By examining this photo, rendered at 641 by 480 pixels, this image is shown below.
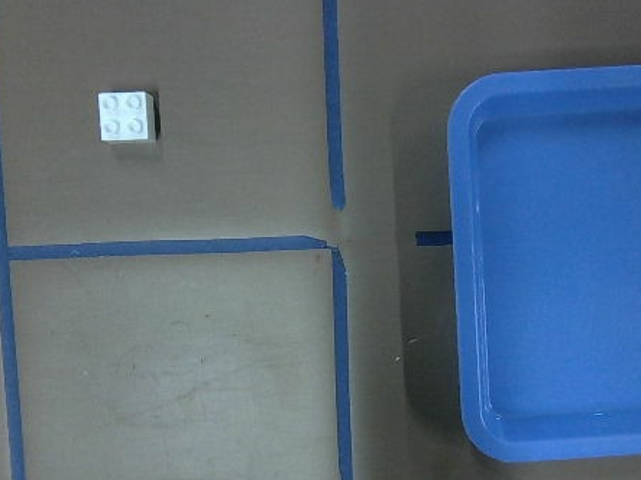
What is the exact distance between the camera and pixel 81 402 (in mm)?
494

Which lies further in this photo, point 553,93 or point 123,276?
point 123,276

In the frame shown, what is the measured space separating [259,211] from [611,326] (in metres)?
0.268

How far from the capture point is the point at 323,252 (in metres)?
0.484

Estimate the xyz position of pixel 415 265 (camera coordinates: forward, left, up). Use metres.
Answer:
(0.481, -0.069, -0.018)

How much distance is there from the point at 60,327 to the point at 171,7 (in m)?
0.240

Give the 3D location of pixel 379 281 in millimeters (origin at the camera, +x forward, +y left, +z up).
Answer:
(482, -43, -30)

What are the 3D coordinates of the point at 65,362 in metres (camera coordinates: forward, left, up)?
(0.494, 0.184, -0.089)

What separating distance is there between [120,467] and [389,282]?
240 millimetres

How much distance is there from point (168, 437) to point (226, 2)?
314mm

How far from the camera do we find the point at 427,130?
477 mm

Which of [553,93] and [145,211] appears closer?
[553,93]

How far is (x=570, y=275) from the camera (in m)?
0.474

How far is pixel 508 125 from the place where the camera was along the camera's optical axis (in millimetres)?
473

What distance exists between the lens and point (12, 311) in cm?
49.4

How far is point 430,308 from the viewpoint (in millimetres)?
481

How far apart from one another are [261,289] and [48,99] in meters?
0.200

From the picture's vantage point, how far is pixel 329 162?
481 mm

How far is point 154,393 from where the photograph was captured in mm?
492

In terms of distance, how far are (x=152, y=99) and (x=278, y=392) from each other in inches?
8.95
